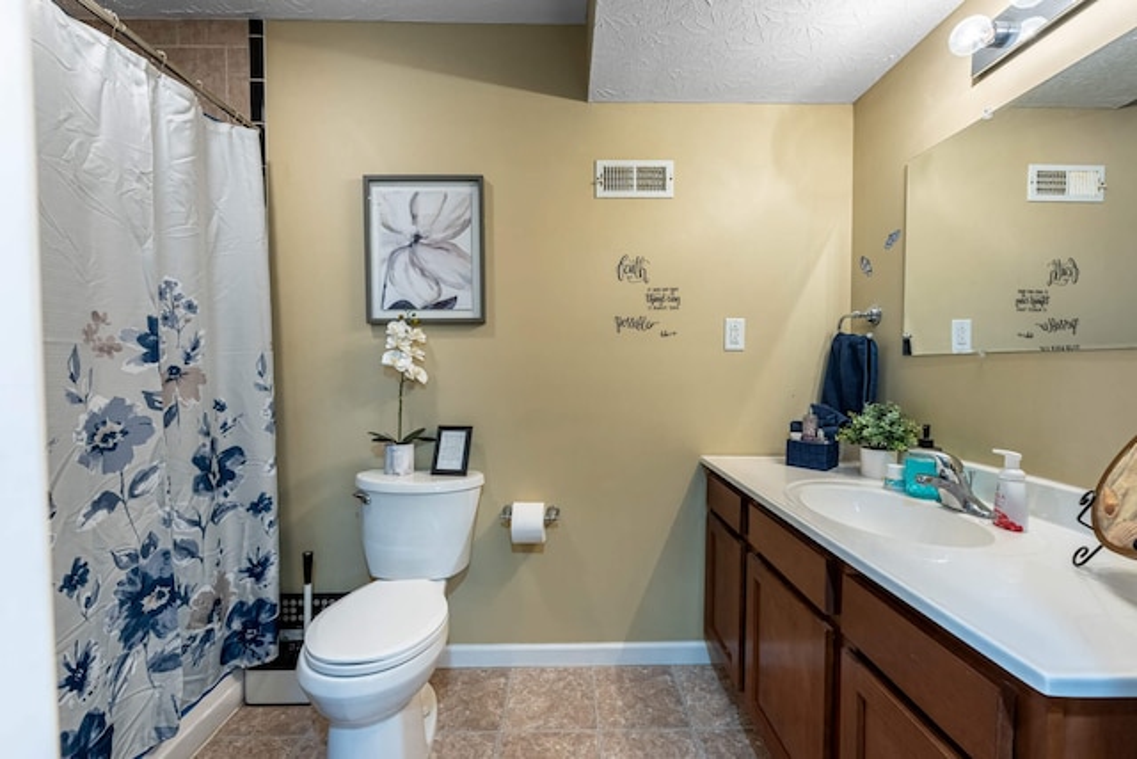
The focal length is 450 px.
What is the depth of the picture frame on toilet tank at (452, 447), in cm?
165.6
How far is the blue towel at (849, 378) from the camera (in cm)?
159.8
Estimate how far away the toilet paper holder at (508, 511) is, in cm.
171.9
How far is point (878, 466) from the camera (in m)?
1.39
